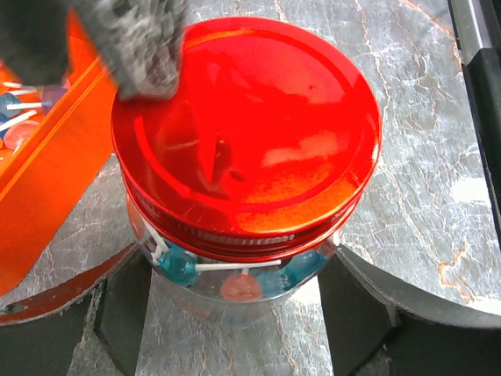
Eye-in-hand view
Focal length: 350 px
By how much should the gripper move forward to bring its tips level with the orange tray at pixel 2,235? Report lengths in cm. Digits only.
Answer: 0.7
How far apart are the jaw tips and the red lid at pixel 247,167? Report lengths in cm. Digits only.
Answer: 8.1
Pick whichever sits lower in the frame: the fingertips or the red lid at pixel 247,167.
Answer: the fingertips
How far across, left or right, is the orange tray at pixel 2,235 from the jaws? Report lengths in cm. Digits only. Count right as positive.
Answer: -10.8
